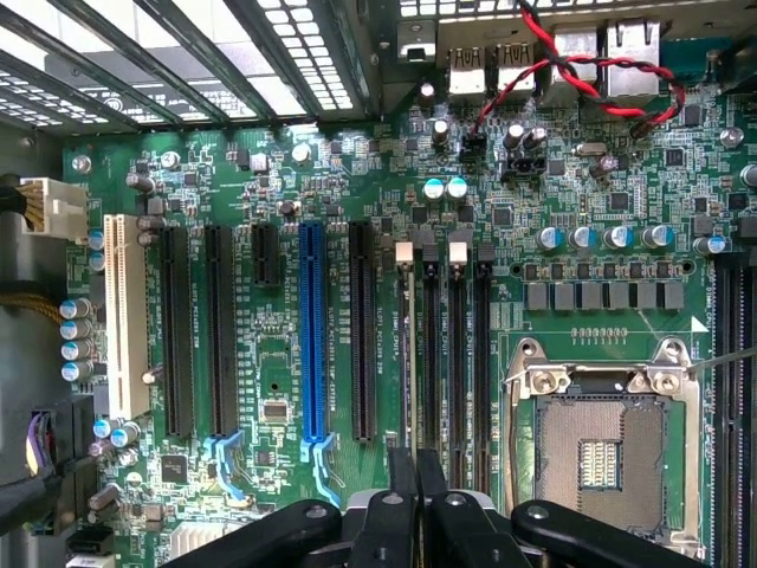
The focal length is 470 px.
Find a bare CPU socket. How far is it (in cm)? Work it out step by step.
Position in the image: (603, 444)
Opposite edges: (537, 460), (660, 465)
Size in pixels = sqrt((660 - 537)^2 + (465 - 460)^2) = 123 px
True size ≈ 4.9 cm
Depth = focal length * true size / size in pixels = 470 * 4.9 / 123 = 18.7 cm
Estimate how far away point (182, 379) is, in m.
0.201
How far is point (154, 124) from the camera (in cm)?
19.8
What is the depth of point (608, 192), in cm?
18.5
